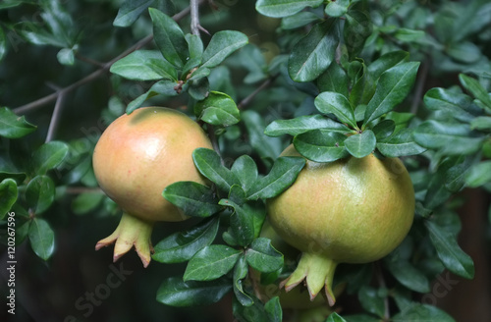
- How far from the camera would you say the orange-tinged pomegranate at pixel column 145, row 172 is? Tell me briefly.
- Estimated at 16.7 in.
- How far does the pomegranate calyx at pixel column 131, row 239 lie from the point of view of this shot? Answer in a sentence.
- The pomegranate calyx at pixel column 131, row 239 sits about 17.9 in away.
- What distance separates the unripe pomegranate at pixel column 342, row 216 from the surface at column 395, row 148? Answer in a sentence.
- I'd say 1.8 in.
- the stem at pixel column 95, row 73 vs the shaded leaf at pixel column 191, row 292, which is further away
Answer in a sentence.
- That would be the stem.
